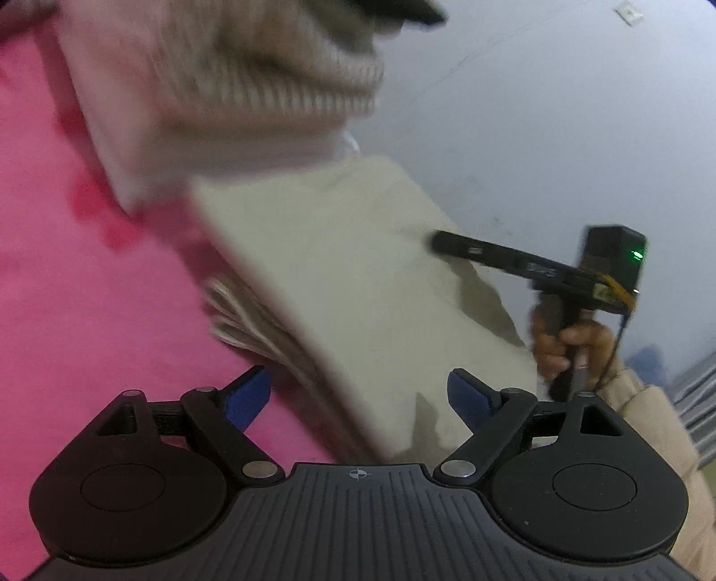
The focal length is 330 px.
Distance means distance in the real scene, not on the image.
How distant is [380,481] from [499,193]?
1.189m

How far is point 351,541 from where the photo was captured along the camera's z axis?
4.3 centimetres

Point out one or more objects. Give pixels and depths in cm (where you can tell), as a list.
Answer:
- folded beige garment [340,277]
- pink bedspread [90,286]: 11.2 cm

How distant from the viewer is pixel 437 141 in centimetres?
108.9

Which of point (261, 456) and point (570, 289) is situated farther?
point (570, 289)

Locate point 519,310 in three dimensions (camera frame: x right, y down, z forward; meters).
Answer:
(0.620, 0.068, 1.197)

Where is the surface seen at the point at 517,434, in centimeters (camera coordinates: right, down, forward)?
(4.0, 3.6, 7.3)

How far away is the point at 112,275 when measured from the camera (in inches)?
4.84

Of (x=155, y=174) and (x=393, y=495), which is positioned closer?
(x=393, y=495)

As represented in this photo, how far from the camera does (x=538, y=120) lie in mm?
899

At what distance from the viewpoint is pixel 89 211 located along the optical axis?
127 millimetres

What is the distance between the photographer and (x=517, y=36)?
78.5 centimetres

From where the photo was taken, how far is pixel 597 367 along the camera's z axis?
26.3 centimetres

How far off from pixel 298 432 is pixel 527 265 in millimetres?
214

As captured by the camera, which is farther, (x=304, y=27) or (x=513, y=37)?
(x=513, y=37)

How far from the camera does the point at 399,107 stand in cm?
108.9

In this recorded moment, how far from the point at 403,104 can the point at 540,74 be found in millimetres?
517

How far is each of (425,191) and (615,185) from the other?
2.349ft
